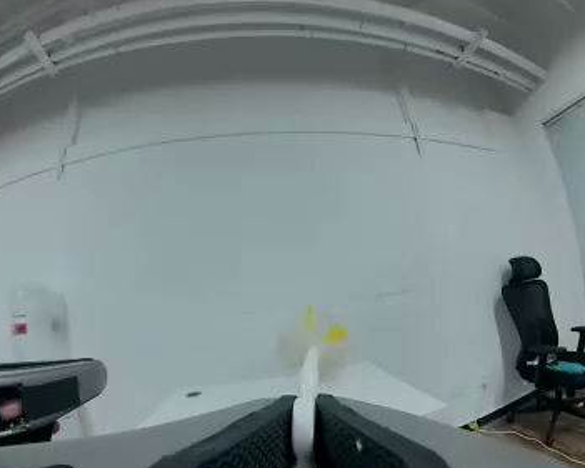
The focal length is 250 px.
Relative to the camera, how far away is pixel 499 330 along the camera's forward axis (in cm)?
141.8

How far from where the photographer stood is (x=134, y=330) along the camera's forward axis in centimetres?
119.4

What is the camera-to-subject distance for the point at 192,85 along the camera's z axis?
5.423ft

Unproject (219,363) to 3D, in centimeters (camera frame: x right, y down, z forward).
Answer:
(-39.8, 67.9, 119.8)

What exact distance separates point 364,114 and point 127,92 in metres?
1.72

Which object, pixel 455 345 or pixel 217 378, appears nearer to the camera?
pixel 217 378

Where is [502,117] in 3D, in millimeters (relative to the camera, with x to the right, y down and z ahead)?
(2072, -1259, 2016)

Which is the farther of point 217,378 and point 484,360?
point 484,360

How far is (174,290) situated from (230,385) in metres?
0.61

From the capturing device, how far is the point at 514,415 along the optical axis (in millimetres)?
1170

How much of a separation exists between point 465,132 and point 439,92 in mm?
436

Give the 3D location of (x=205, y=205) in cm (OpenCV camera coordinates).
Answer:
(-49.5, -16.9, 142.2)

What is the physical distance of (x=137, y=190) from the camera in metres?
1.41

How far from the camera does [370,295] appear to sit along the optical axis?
138.6cm

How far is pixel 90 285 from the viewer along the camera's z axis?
122.9 cm

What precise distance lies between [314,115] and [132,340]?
178.2 centimetres

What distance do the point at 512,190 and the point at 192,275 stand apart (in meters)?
2.55

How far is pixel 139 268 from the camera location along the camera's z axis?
128.8 centimetres

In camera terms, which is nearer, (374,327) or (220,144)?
(374,327)

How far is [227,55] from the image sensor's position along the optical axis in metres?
1.76

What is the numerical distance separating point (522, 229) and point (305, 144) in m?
1.90
